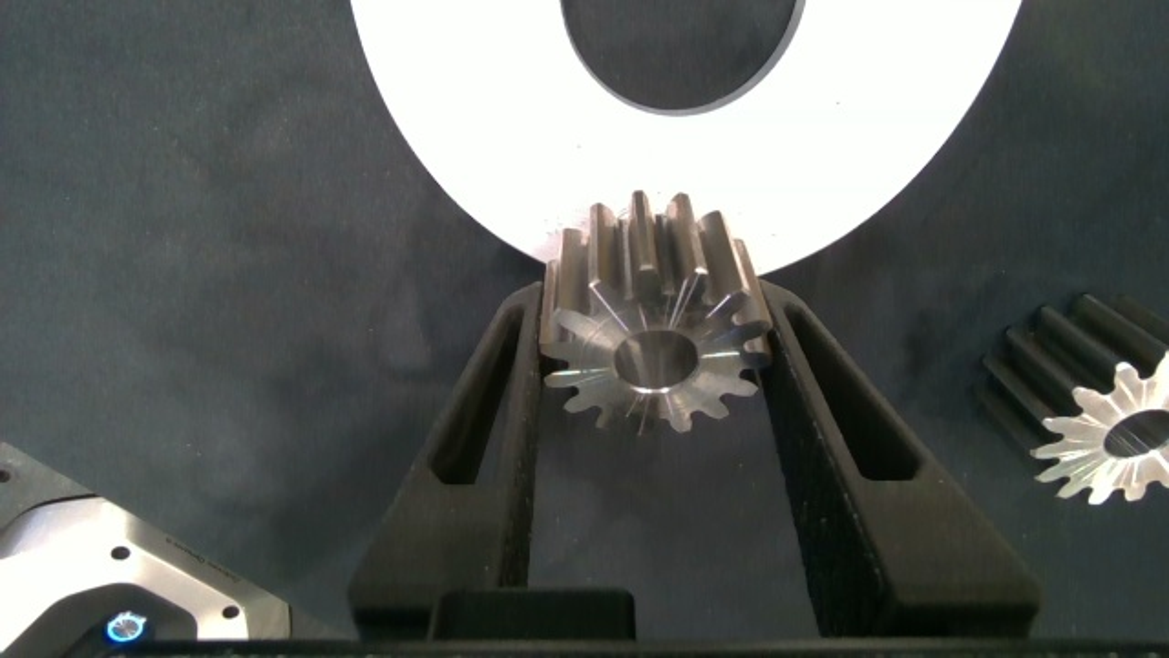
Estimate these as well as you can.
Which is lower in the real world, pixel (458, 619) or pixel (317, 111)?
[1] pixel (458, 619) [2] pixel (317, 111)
2
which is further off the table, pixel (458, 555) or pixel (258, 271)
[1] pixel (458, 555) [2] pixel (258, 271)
1
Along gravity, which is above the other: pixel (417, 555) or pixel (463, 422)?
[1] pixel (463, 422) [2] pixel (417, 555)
2
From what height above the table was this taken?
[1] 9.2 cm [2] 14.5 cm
2
